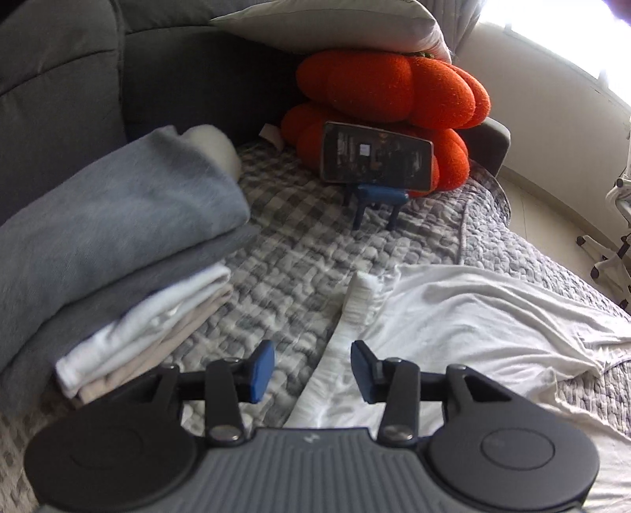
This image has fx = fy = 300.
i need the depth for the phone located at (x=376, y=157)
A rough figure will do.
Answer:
35cm.
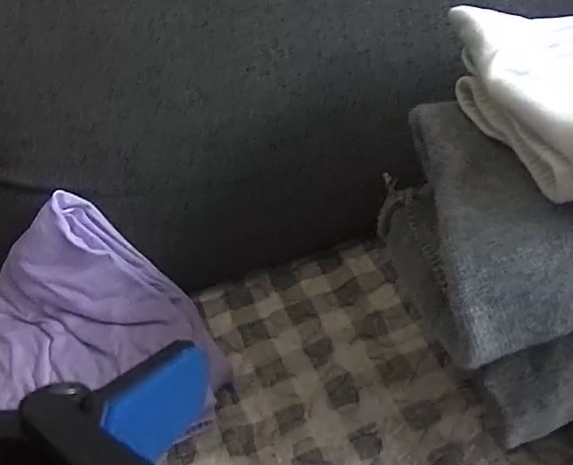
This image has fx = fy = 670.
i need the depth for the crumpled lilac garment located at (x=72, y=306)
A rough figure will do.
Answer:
42cm.
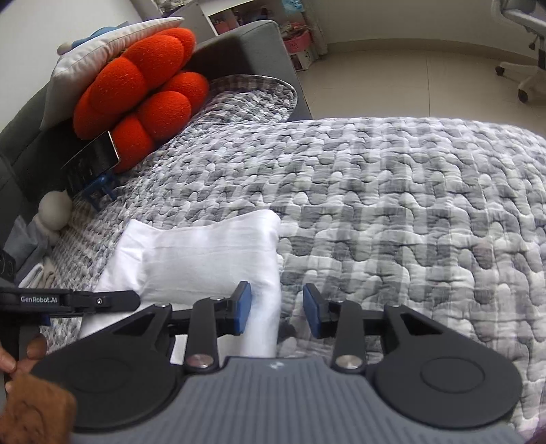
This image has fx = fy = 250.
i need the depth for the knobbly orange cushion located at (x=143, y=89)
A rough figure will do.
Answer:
43cm.
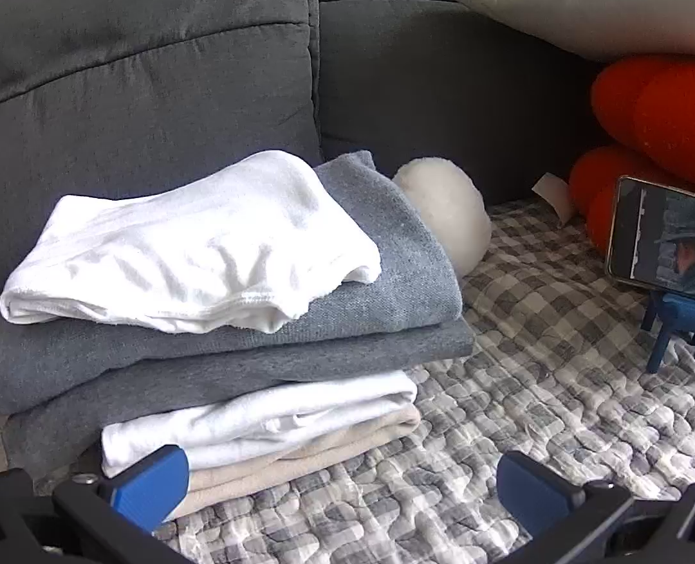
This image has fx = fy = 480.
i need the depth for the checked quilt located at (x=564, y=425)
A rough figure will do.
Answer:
29cm.
